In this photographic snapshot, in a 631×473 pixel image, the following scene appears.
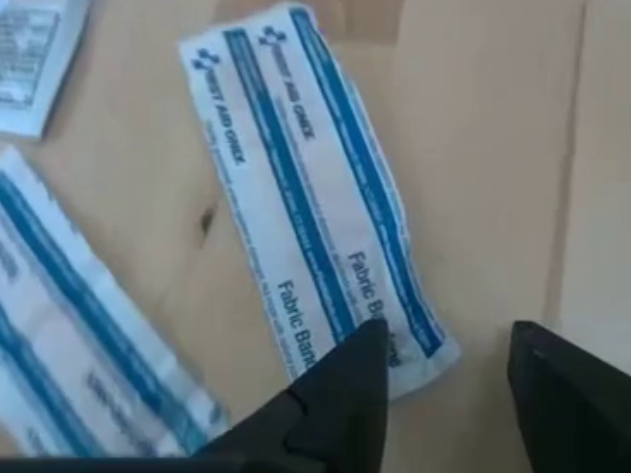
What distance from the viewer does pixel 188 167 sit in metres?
0.113

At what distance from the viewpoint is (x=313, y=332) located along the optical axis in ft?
0.325

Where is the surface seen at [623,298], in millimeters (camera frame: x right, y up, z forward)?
(53, -11, 89)

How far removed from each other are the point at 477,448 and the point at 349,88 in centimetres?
7.0

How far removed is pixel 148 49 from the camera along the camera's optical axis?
0.123 meters

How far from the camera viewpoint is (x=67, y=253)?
0.113 metres

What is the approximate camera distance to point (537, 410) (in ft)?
0.279

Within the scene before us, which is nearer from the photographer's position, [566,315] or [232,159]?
[566,315]

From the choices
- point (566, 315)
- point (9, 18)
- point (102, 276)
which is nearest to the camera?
point (566, 315)

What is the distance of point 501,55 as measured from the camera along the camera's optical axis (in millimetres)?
106

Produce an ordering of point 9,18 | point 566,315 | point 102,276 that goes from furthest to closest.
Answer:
point 9,18 → point 102,276 → point 566,315

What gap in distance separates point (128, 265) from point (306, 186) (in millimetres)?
36

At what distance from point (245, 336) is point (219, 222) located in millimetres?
22

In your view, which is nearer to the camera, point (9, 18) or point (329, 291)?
point (329, 291)

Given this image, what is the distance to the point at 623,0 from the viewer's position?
4.10 inches

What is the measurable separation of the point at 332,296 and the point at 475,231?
2.8cm

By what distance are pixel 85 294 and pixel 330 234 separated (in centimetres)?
4.7

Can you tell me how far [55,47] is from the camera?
0.419 ft

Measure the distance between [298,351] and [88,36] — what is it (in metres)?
0.082

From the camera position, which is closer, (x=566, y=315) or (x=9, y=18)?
(x=566, y=315)

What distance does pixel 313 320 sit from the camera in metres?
0.099

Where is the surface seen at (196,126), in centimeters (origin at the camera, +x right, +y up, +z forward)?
(-2.3, 2.2, 11.5)

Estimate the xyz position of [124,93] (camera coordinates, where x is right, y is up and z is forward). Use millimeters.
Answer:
(-38, 29, 121)
